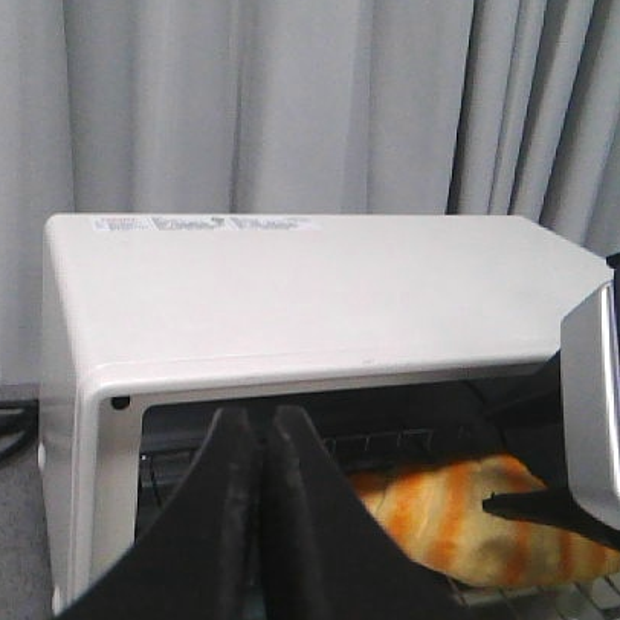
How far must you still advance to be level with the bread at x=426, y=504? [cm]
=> 21.0 cm
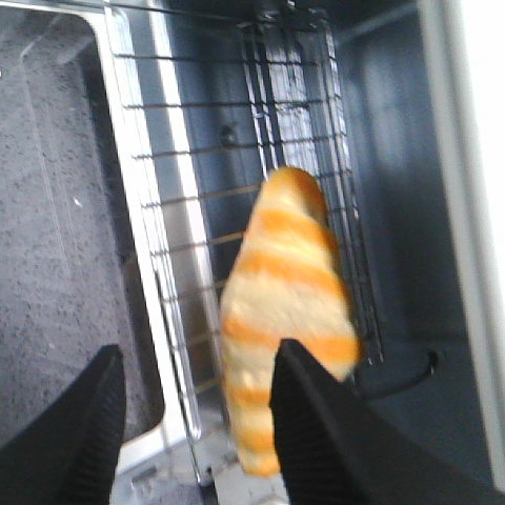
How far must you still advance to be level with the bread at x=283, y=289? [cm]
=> 11.9 cm
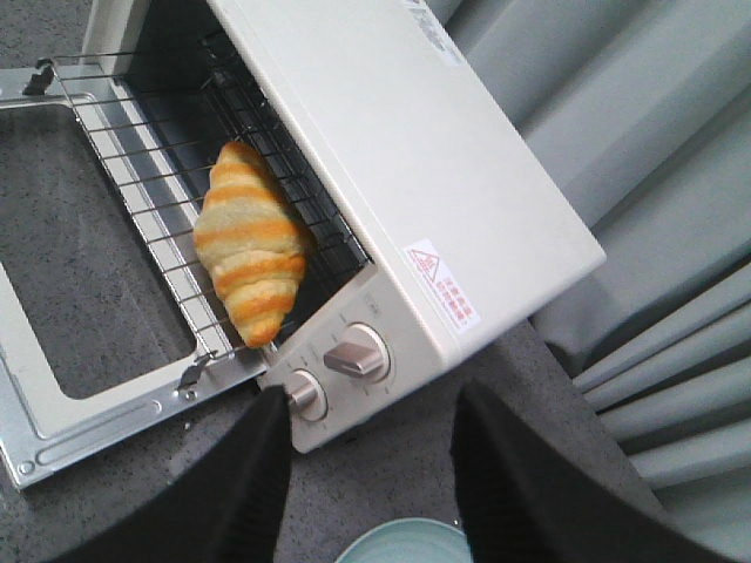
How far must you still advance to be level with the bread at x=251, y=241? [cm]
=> 25.4 cm
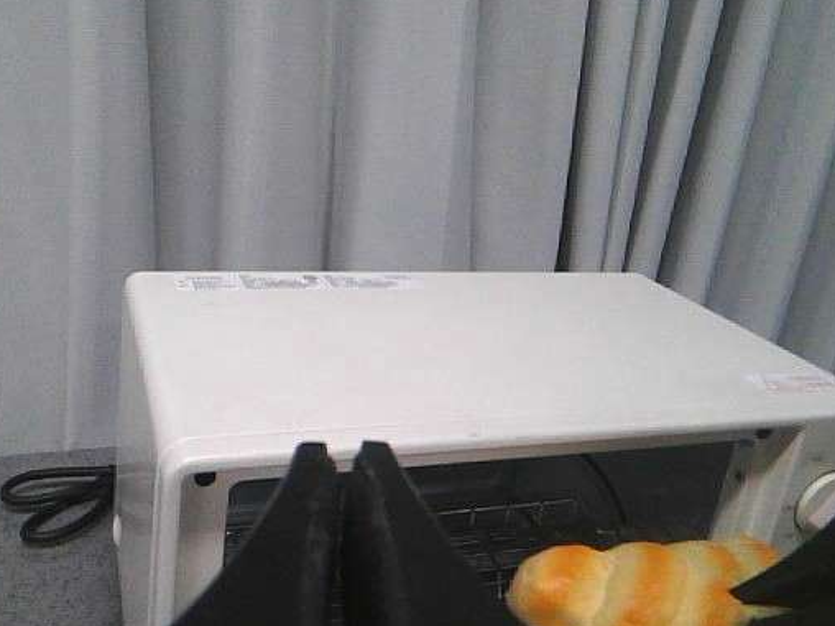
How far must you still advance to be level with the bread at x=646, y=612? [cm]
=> 11.5 cm
